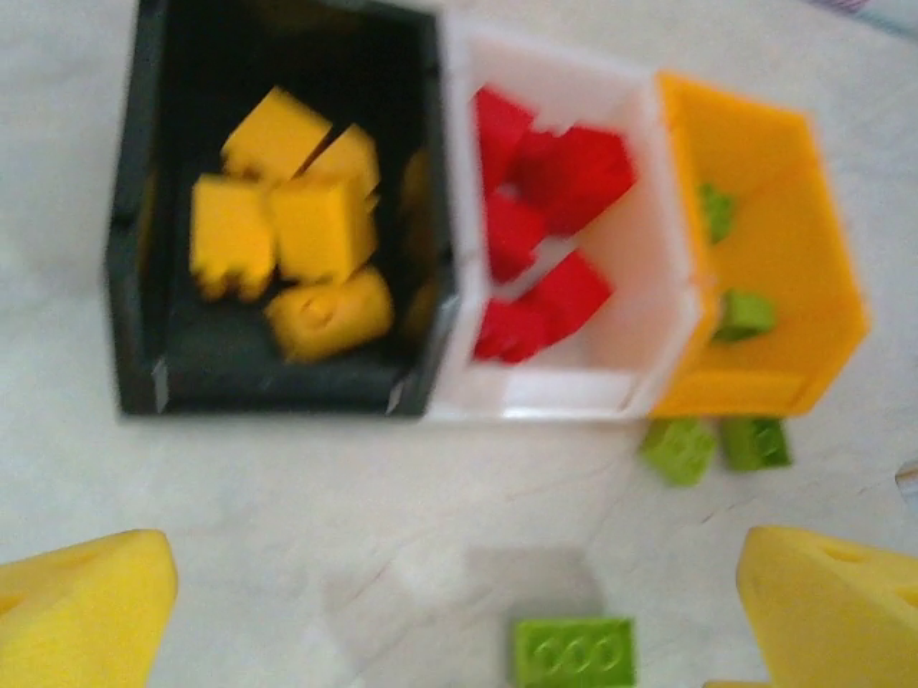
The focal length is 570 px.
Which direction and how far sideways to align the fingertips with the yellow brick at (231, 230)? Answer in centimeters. I'd say 9.3 cm left.
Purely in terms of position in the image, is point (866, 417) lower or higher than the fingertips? In the image, point (866, 417) appears higher than the fingertips.
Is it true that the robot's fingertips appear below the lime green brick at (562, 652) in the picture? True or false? False.
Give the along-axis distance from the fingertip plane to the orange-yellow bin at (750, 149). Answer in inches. Estimated 11.7 in.
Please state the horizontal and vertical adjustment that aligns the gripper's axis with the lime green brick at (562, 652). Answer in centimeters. You'd move 5.2 cm right and 17.1 cm down.
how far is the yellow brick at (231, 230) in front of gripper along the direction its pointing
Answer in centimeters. About 16.6 cm, forward only.
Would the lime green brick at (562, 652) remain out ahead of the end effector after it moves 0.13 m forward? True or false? false
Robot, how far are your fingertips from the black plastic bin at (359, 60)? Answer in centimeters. Something like 24.8 cm.
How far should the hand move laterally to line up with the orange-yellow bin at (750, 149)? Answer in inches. 7.4 in right, approximately.
